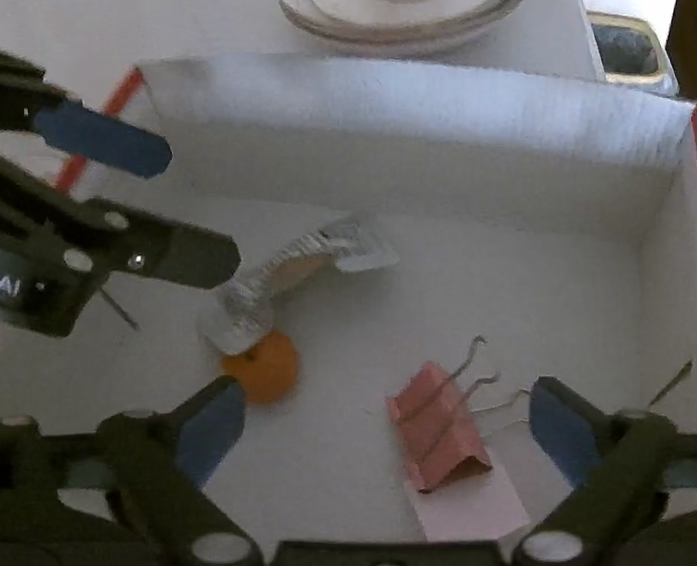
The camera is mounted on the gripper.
Can you estimate how far the surface at (450, 319) is from the packet located at (281, 276)?
A) 621 mm
B) 167 mm
C) 87 mm
D) 322 mm
Answer:
C
whether the packet located at (281, 276) is farther from the viewer than the pink binder clip located at (440, 442)
A) Yes
B) No
Answer:
A
Is the surface at (277, 153) more distant from the camera than 200 mm?
A) No
B) Yes
Answer:
B
Taking 500 mm as the threshold, is the pink paper slip located at (470, 510) beyond it from the camera?
A) No
B) Yes
Answer:
A
